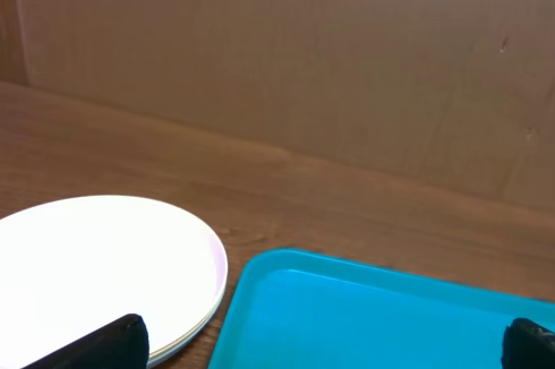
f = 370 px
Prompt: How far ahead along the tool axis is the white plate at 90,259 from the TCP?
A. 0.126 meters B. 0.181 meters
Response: B. 0.181 meters

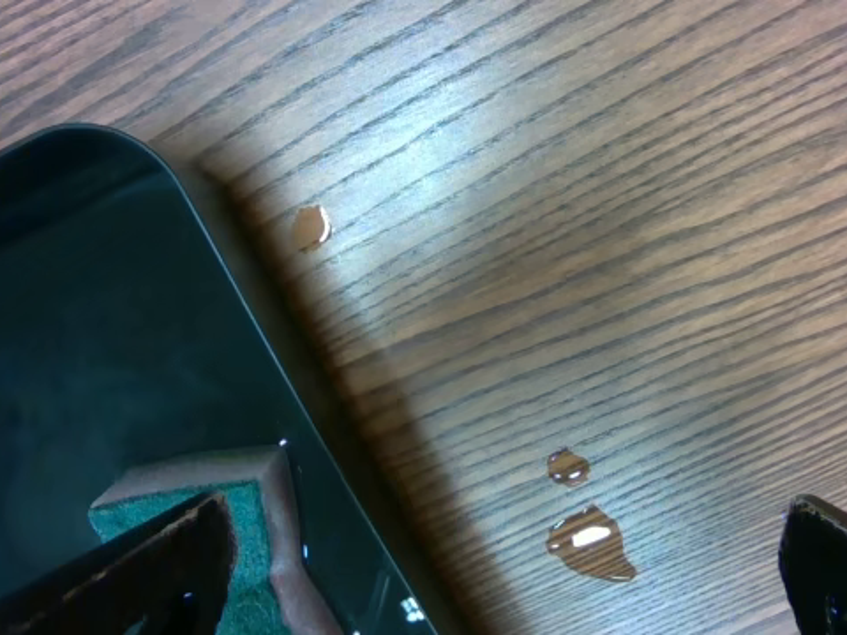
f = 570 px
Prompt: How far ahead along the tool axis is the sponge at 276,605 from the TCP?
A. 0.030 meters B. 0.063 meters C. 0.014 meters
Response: B. 0.063 meters

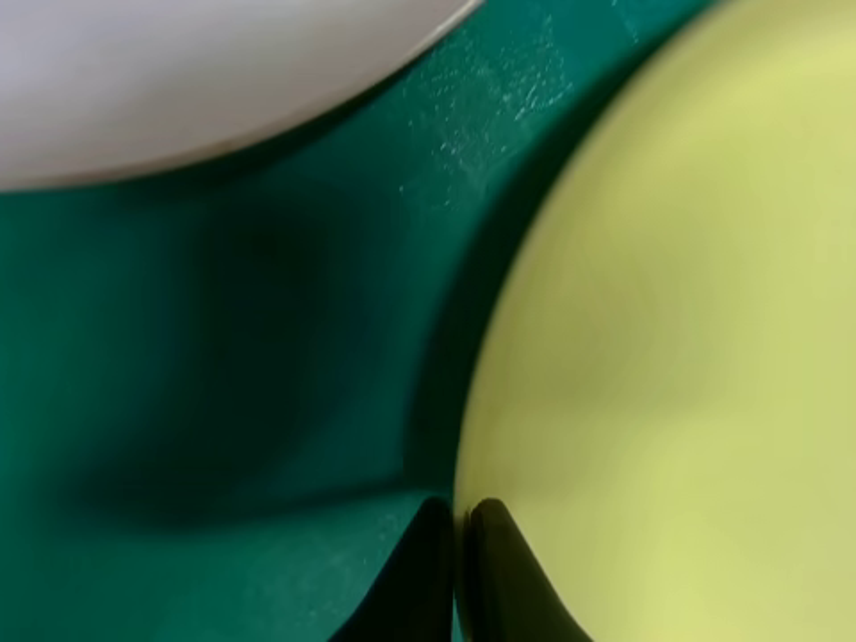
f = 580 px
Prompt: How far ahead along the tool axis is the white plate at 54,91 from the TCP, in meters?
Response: 0.013 meters

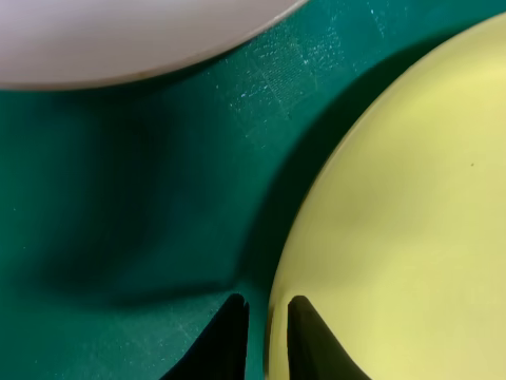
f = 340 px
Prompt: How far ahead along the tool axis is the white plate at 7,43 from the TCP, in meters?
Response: 0.008 meters

